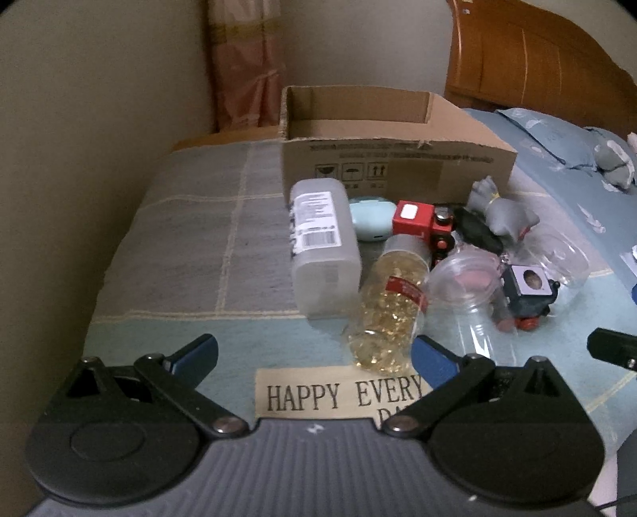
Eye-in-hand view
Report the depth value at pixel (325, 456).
Somewhere near 5.0cm.
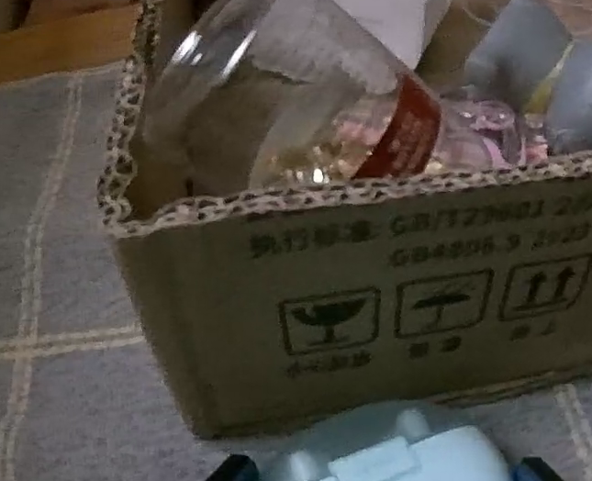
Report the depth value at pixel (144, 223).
Somewhere near 11.6cm.
